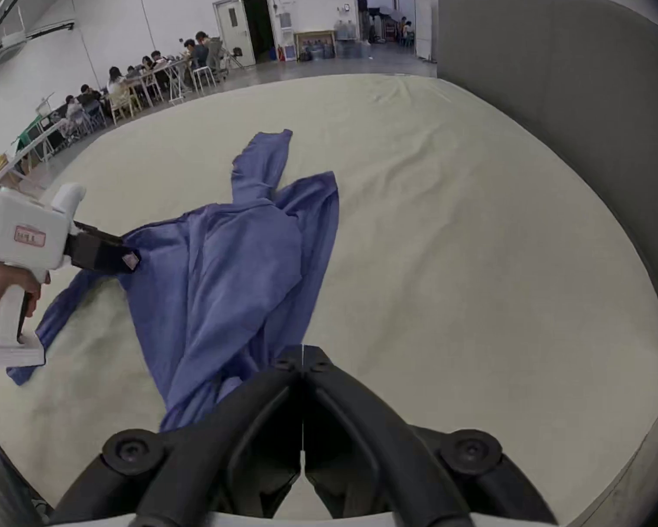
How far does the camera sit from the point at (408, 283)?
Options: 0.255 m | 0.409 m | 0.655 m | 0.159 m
0.255 m
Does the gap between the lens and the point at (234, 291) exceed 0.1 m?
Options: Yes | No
Yes
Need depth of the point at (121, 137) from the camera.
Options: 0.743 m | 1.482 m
0.743 m
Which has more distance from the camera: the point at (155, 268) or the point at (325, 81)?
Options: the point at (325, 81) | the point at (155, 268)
the point at (325, 81)
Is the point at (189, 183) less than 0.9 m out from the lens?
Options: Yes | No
Yes
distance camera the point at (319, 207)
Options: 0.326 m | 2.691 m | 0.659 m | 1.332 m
0.326 m
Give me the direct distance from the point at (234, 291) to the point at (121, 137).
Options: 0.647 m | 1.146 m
1.146 m
